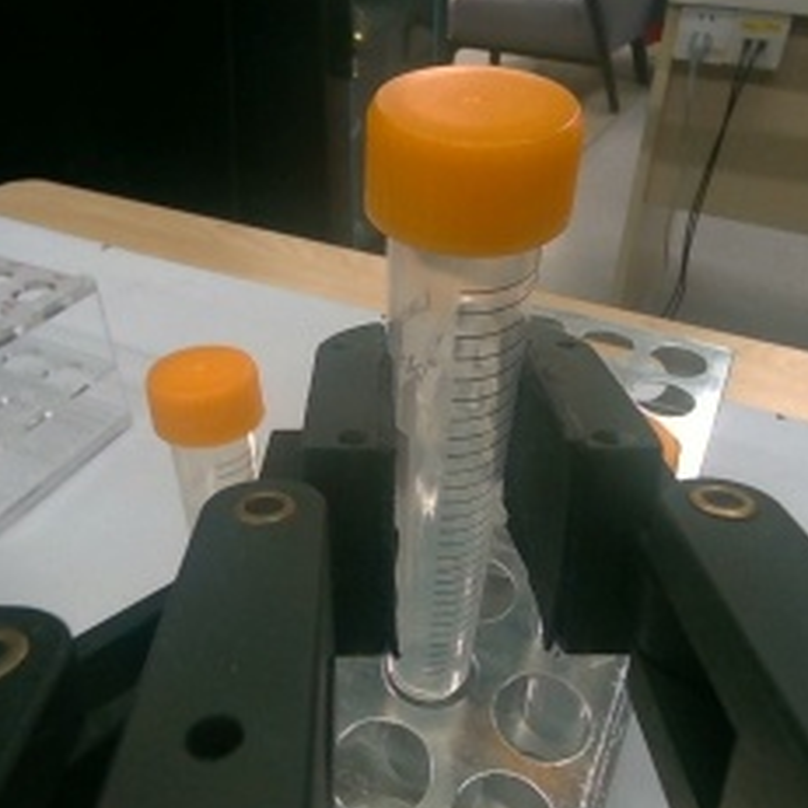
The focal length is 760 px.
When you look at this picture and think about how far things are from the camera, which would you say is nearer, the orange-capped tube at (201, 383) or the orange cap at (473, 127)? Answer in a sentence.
It's the orange cap.
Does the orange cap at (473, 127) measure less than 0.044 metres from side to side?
Yep
